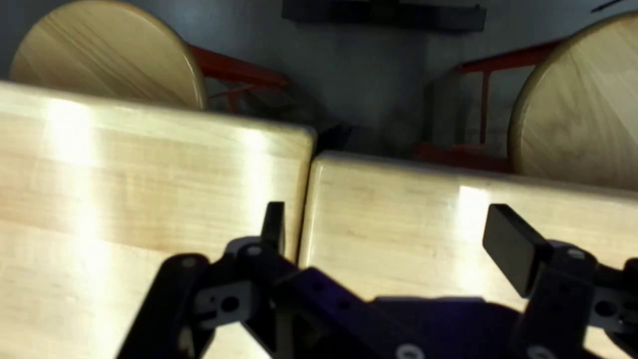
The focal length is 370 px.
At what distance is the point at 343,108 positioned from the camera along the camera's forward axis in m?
1.226

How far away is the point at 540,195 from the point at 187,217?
0.223 meters

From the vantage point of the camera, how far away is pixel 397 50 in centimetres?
117.0

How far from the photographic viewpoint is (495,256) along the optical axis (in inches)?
5.99

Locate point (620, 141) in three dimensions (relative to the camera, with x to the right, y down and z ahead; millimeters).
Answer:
(410, -52, 499)

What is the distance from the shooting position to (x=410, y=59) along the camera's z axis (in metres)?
1.171

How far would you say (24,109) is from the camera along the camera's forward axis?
0.811 feet

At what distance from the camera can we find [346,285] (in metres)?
0.242

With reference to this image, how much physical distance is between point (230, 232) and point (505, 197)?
0.574 feet

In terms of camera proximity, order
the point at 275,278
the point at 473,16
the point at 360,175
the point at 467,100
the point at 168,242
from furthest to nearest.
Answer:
the point at 467,100, the point at 473,16, the point at 168,242, the point at 360,175, the point at 275,278

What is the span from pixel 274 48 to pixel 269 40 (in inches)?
1.20

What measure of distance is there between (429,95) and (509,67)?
35.7cm

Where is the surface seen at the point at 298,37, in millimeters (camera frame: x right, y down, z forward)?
(-68, -466, 1200)

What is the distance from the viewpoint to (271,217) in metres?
0.139

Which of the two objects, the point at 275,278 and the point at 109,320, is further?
the point at 109,320

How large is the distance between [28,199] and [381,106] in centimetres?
106.8

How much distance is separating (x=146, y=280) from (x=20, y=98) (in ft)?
0.490

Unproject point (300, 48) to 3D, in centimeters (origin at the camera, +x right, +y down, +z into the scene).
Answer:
(-6.3, -43.4, 120.6)

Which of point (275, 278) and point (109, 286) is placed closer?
point (275, 278)

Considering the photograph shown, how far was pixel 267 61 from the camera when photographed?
1227 millimetres

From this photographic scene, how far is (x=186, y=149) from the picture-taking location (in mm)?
239

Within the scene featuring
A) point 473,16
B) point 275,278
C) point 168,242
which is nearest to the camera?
point 275,278

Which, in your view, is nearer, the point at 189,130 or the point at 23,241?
the point at 189,130
